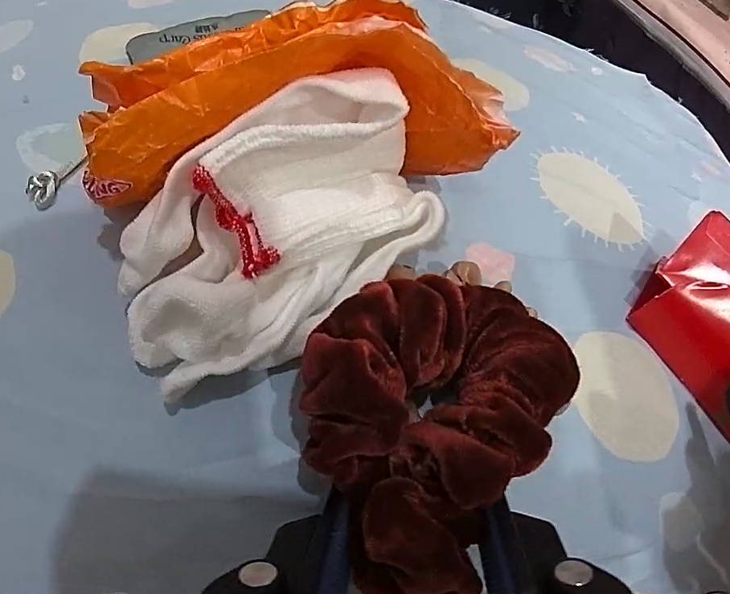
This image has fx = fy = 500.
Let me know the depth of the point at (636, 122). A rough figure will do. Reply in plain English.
Somewhere near 287 millimeters.
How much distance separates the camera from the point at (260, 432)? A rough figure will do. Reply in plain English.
Approximately 127 millimeters.
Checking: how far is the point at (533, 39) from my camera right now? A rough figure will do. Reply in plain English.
About 316 millimeters.
